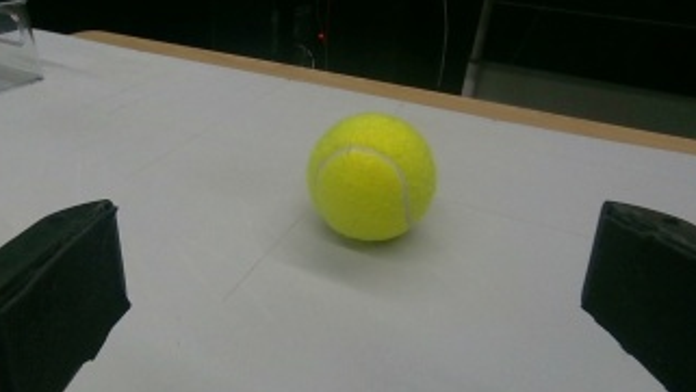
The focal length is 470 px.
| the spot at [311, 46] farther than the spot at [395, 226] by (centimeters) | 167.6 |
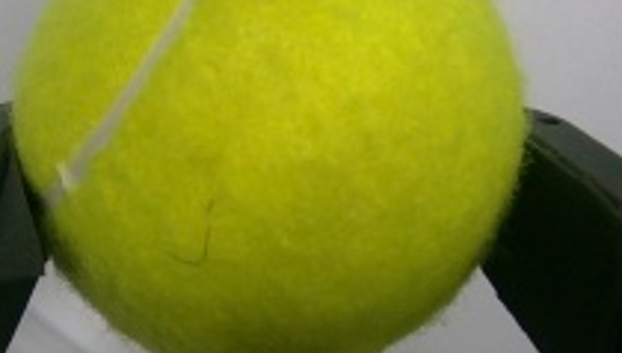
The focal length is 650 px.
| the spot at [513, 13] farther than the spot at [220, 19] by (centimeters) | 17.0 |
